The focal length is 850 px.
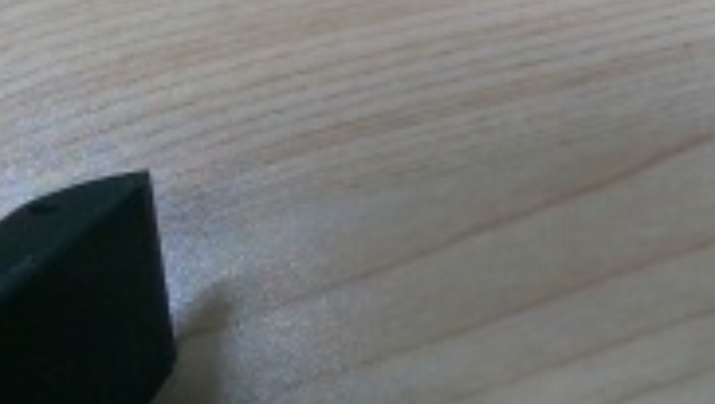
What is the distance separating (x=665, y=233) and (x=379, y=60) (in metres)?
0.042

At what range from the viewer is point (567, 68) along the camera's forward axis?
109 mm

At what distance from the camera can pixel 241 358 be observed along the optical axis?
0.096m

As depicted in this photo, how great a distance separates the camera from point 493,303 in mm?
97

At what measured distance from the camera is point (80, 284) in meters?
0.073

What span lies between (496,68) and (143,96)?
0.145 ft

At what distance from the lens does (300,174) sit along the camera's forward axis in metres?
0.104

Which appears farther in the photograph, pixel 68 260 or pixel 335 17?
pixel 335 17

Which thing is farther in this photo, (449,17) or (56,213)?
(449,17)

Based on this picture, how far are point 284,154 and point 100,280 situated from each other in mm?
35

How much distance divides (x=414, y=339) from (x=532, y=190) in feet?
0.076

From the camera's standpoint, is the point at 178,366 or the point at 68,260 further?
the point at 178,366

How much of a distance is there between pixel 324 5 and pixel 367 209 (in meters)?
0.030

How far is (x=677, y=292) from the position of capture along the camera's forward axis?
0.317 ft

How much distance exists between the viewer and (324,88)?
0.109 metres

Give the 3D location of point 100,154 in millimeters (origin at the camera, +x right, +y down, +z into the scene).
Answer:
(-30, -6, 106)

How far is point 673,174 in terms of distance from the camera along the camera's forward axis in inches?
4.03

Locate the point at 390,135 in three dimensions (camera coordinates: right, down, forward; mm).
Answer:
(4, -8, 106)

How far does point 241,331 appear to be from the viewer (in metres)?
0.097

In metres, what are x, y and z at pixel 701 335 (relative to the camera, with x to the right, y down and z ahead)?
(0.040, 0.016, 0.095)
